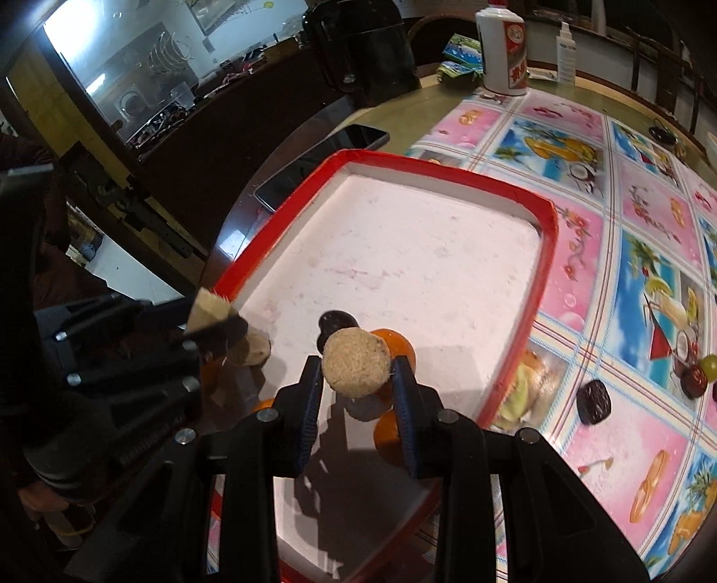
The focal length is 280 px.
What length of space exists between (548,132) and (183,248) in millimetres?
1290

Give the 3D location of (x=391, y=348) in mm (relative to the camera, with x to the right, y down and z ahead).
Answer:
(19, 27, 140)

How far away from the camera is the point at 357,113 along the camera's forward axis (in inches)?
17.20

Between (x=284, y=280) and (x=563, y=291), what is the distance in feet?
0.698

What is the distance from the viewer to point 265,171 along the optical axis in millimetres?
416

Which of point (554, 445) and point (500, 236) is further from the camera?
point (500, 236)

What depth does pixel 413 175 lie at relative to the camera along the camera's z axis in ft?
0.716

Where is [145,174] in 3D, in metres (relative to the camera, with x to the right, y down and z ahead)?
(-0.789, -0.456, 0.739)

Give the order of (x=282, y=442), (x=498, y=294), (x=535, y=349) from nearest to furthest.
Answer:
(x=282, y=442)
(x=535, y=349)
(x=498, y=294)

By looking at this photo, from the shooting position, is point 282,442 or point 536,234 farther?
point 536,234

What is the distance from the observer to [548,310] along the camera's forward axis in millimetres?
150

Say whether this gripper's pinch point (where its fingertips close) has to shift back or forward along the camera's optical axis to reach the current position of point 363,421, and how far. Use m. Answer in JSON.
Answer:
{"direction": "forward", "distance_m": 0.020}

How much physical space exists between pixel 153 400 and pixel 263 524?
6.7cm

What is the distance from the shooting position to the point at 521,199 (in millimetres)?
169

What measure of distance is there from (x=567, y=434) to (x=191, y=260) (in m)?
1.376

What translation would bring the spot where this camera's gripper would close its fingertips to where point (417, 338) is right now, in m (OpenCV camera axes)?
(0.037, -0.010, 0.036)

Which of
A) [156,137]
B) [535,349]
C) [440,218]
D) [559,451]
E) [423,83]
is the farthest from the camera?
[156,137]

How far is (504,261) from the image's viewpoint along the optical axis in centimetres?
17.3

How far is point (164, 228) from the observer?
93.9 centimetres

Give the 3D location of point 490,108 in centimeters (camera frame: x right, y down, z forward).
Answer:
(18.6, -25.8, 28.2)

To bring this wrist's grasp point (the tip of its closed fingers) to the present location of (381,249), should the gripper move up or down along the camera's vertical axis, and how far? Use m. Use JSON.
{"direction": "up", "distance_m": 0.071}

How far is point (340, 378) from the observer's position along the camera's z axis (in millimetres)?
110

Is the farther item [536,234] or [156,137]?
[156,137]

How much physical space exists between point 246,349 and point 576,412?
8.48 inches

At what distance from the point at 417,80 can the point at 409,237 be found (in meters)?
0.436

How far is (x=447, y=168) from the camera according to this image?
7.60 inches

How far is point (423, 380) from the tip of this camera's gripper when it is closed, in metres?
0.047
